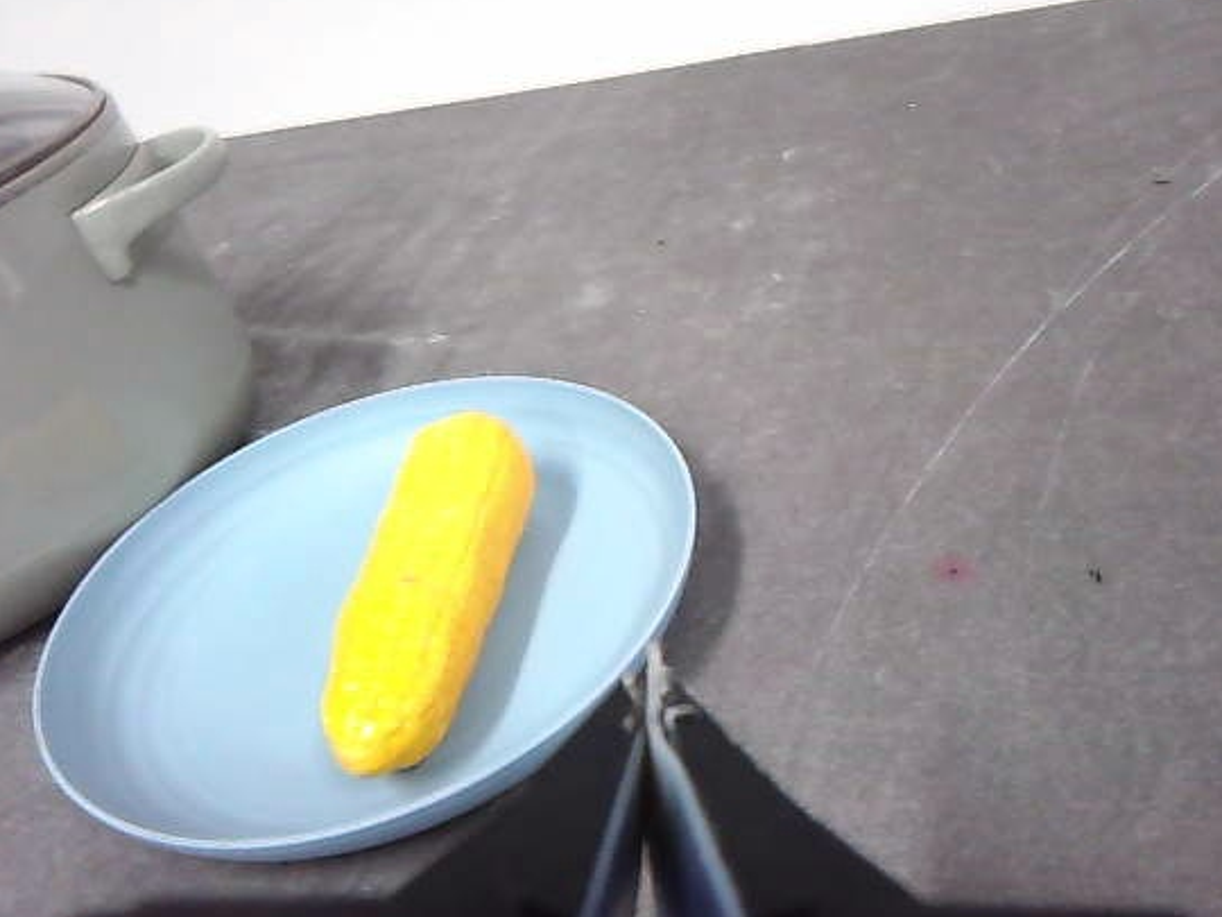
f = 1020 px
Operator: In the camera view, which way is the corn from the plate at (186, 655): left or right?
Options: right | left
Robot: right
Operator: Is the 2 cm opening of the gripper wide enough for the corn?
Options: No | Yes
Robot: No
